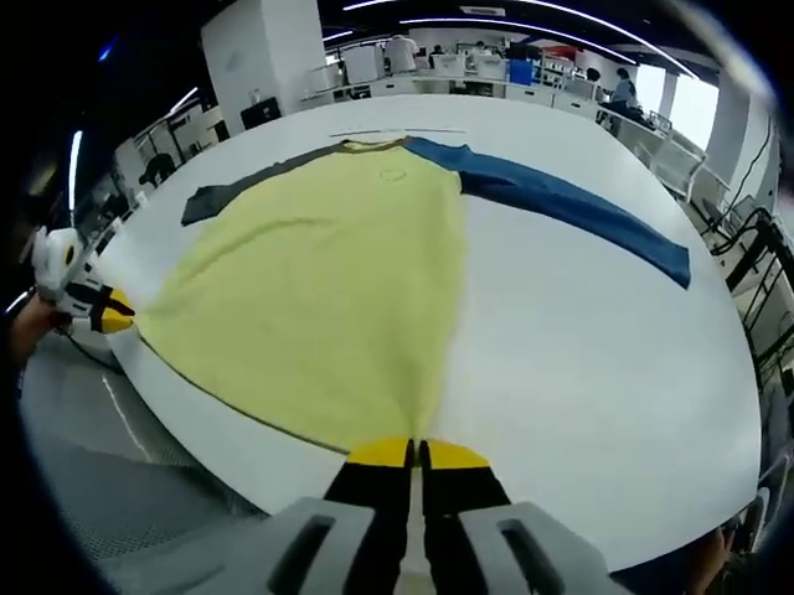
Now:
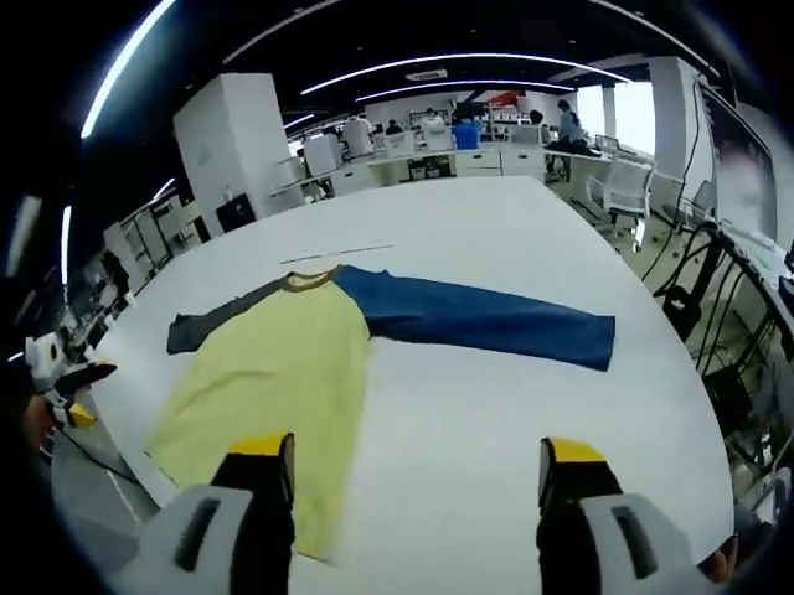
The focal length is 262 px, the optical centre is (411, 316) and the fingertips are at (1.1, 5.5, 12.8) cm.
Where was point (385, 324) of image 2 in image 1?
[478, 182]
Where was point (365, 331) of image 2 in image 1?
[457, 183]
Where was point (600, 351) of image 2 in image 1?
[678, 269]
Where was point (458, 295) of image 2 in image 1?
[550, 180]
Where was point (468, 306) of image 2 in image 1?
[562, 190]
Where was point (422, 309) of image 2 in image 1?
[515, 180]
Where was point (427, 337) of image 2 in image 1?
[524, 204]
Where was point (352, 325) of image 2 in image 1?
[439, 177]
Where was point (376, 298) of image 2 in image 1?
[460, 164]
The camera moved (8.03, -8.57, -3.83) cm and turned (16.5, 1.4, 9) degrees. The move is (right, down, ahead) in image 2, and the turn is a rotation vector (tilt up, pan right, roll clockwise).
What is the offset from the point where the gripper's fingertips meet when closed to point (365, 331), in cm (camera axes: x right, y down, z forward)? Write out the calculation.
Same point in image 1: (457, 183)
Lens distortion: small
With the camera's turn undone = (457, 183) rotated by (-16.5, -1.4, -9) degrees = (433, 263)
Parallax in x = 433 − 365 = 68 px
Pixels from centre = 433 − 411 = 22 px
Depth = (focal length × move right − pixels from centre × move ahead) / parallax = (262 × 8.03 − 22 × (-3.83)) / 68 = (2103.86 − (-84.26)) / 68 = 2188.12 / 68 = 32.2 cm
Right of the camera ≈ -5.8 cm
Down from the camera ≈ 1.8 cm
From the fingertips = (right, down, depth) − fingertips = (-5.8, 1.8, 32.2) − (1.1, 5.5, 12.8) = (-6.9, -3.7, 19.4) cm
Is that point where the fingertips would close? no
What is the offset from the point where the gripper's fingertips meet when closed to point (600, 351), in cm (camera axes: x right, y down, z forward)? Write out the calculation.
Same point in image 1: (678, 269)
Lens distortion: too large to triangulate
Estimated depth ≈ 23.4 cm
Right of the camera ≈ 20.9 cm
Down from the camera ≈ 3.9 cm
From the fingertips = (right, down, depth) − fingertips = (20.9, 3.9, 23.4) − (1.1, 5.5, 12.8) = (19.8, -1.6, 10.6) cm
Is that point where the fingertips would close? no
